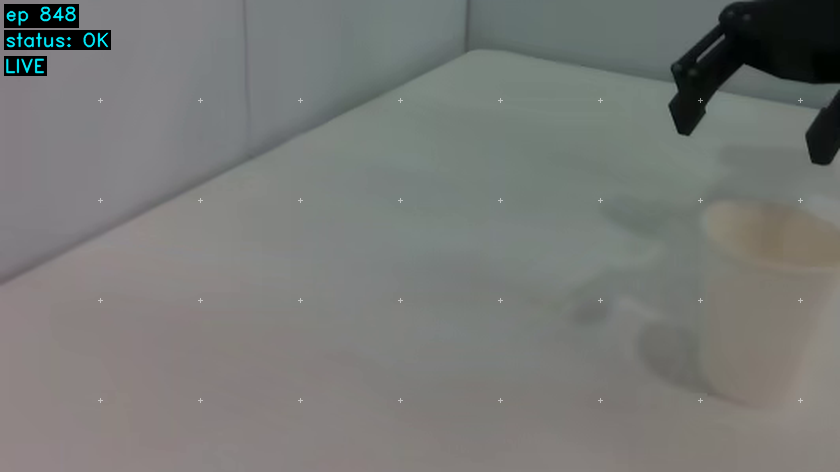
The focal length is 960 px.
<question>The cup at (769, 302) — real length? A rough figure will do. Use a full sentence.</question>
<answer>The maximum extent of the cup at (769, 302) is roughly 10 cm.</answer>
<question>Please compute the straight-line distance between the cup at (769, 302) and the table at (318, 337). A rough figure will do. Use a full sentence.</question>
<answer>The Euclidean distance from the cup at (769, 302) to the table at (318, 337) measures 22 cm.</answer>
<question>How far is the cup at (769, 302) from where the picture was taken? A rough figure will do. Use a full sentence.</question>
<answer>The camera sees the cup at (769, 302) at a depth of 44 cm.</answer>
